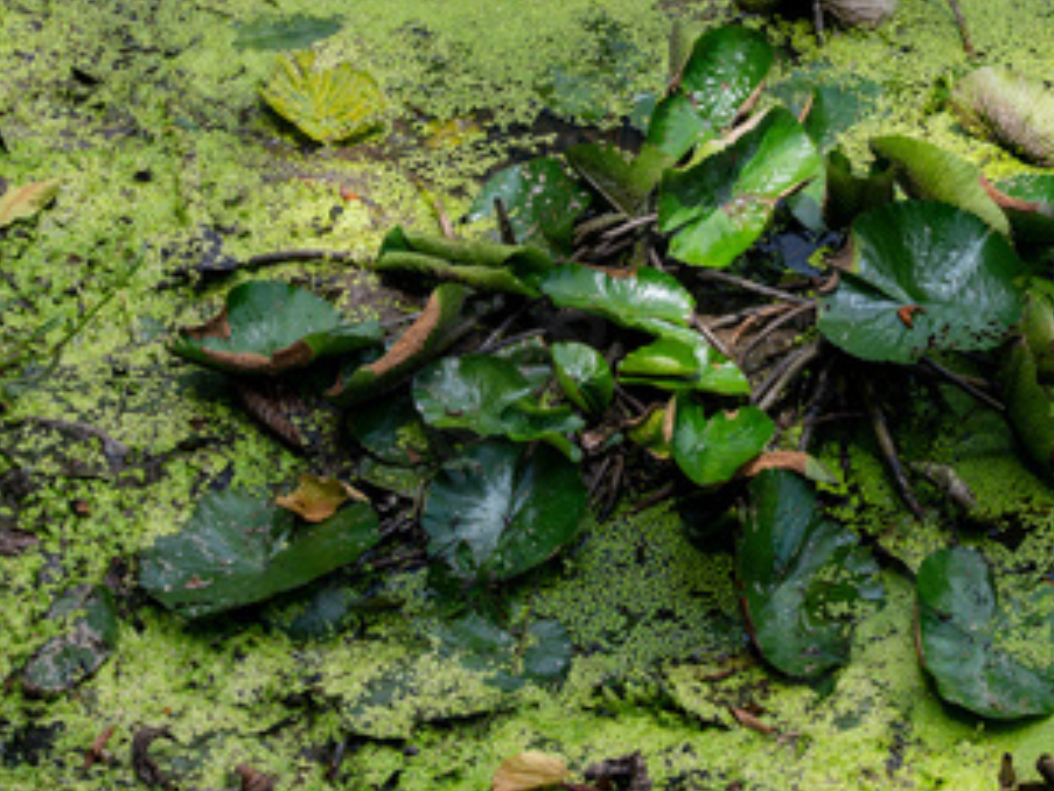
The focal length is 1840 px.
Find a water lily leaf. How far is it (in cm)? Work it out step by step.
Location: (250, 551)
Edges: (141, 575), (376, 526)
Span in pixels = √((376 − 141)² + (575 − 526)²) = 240 px
True span ≈ 20.0 cm
Distance from the camera = focal length × true span ÷ span in pixels = 1840 × 20.0 ÷ 240 = 153.3 cm
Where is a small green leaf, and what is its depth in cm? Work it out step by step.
Location: (502, 509)
Edges: (428, 540), (583, 481)
Span in pixels = √((583 − 428)² + (540 − 481)²) = 166 px
True span ≈ 14.0 cm
Distance from the camera = focal length × true span ÷ span in pixels = 1840 × 14.0 ÷ 166 = 155.2 cm
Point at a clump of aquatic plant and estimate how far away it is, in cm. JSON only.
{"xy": [688, 372], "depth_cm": 160.0}
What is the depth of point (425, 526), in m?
1.550
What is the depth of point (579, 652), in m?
1.539
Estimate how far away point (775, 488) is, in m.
1.548
